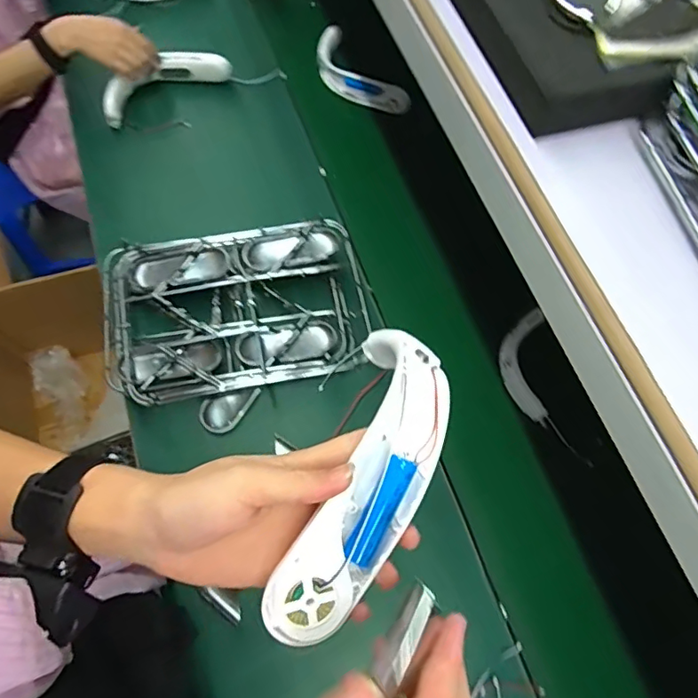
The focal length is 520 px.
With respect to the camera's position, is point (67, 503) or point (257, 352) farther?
point (257, 352)

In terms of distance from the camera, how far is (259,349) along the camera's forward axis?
2.404ft

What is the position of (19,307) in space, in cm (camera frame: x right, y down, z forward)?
(-80.7, -10.1, 126.4)

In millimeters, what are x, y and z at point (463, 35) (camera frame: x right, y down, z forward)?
(82, -225, 371)

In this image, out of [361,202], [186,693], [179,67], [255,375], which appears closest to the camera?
[186,693]

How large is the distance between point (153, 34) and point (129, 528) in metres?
1.128

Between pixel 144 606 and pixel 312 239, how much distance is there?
0.513m

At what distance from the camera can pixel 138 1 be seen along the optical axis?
1.043m

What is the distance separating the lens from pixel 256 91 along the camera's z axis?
0.975 m

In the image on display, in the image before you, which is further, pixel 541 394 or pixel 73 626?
pixel 541 394

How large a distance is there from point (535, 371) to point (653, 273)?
447 millimetres

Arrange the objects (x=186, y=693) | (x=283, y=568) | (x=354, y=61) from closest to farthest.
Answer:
1. (x=283, y=568)
2. (x=186, y=693)
3. (x=354, y=61)

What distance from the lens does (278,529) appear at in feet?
1.016

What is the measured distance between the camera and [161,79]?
95.3cm

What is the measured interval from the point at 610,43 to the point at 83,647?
1.790ft

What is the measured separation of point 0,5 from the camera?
0.892m

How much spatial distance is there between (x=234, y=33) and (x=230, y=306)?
710mm

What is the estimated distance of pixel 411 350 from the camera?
36.0 centimetres

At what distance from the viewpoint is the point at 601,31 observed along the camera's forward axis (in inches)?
14.69

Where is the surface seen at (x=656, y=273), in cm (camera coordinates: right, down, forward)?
(20.9, -5.1, 34.9)

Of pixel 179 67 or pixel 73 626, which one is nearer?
pixel 73 626

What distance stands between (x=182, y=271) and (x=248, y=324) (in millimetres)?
127

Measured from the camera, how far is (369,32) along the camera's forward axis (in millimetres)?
1012
